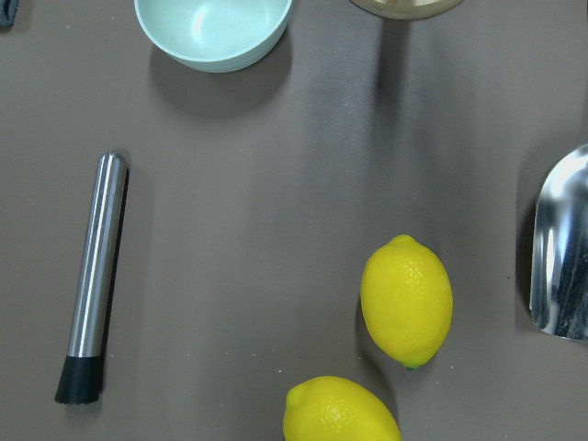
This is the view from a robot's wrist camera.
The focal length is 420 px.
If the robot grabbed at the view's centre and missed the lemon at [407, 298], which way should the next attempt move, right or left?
Right.
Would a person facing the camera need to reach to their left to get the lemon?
Yes.
